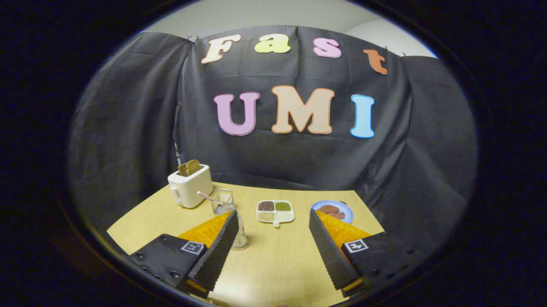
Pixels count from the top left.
distance camera the white toaster seen at (190, 186)
Answer in inches.
19.5 in
distance camera the surface at (218, 181)
Answer in inches.
38.3 in
distance camera the blue plate seen at (347, 211)
Answer in inches.
19.9 in
distance camera the surface at (200, 178)
Answer in inches.
22.3 in
distance camera the surface at (248, 260)
Answer in inches.
12.0 in
